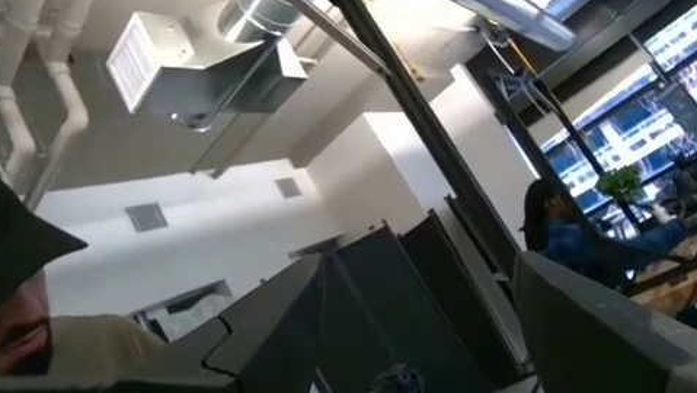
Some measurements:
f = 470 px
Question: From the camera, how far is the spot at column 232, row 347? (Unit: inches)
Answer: 2.6in

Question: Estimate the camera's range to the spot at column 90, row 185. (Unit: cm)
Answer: 352.7cm

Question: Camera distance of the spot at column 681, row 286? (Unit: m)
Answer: 1.468m

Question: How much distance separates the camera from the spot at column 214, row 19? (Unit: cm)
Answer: 223.8cm

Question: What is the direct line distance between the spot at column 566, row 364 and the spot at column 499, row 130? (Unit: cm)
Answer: 484.6cm

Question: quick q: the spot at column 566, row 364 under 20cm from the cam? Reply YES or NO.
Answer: YES

